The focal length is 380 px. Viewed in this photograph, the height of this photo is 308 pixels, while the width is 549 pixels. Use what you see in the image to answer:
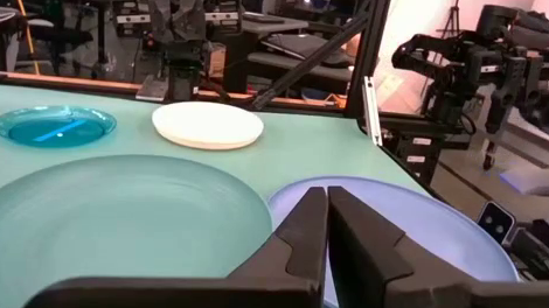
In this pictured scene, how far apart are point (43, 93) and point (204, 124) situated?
30.6cm

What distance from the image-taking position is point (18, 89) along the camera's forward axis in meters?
0.687

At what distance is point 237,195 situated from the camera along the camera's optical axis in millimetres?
430

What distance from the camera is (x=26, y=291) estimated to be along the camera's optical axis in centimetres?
30.0

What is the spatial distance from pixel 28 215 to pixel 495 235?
1.628 feet

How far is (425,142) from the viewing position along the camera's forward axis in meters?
0.872

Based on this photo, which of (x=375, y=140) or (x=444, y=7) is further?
(x=444, y=7)

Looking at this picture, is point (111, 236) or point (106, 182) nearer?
point (111, 236)

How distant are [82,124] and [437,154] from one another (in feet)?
2.463

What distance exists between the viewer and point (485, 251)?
42.0cm

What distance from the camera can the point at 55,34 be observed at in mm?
3139

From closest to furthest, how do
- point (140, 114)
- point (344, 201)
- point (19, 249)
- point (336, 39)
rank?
1. point (344, 201)
2. point (19, 249)
3. point (140, 114)
4. point (336, 39)

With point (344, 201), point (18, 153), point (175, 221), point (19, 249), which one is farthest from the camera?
point (18, 153)

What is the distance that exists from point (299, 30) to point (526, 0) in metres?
3.153

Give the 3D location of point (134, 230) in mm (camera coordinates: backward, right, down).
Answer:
(-383, -138, 75)

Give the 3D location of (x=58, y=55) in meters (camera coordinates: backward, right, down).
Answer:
(-3.200, -1.815, -0.836)

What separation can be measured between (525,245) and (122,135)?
550mm

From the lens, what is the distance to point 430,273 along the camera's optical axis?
0.059 metres

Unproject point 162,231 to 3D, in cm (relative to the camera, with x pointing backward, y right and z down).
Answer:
(-38.7, -11.1, 7.7)

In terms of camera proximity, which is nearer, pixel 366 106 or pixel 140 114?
pixel 140 114

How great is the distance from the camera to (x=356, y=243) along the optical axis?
0.240 ft

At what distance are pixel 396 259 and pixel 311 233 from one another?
0.056 feet

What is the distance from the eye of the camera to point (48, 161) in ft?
1.581
